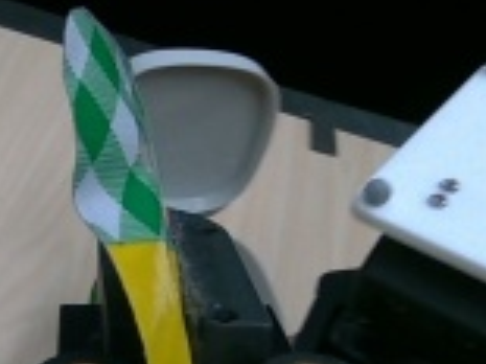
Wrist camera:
camera range to the white case at pixel [201, 133] (millimetres)	291
point [308, 193] z distance from camera (millimetres)	520
depth to point [161, 117] (millimetres)	277
